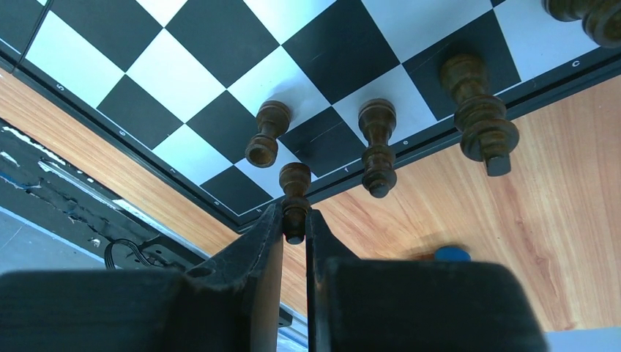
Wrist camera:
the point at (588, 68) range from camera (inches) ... 4.8
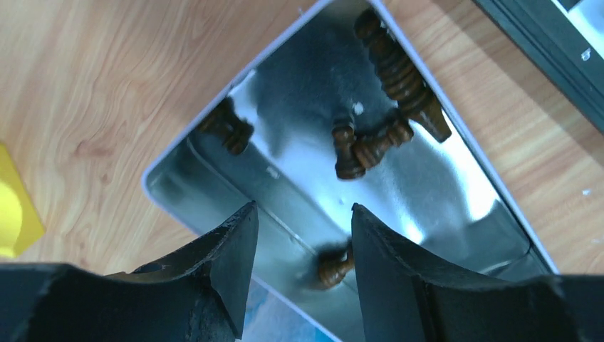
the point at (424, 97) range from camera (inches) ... 4.9
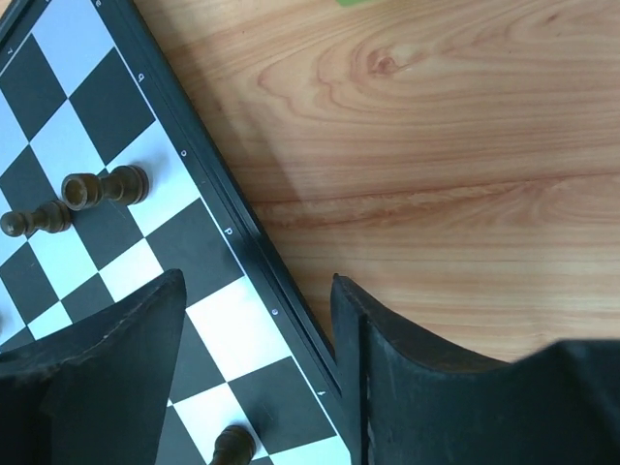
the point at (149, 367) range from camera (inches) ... 3.9
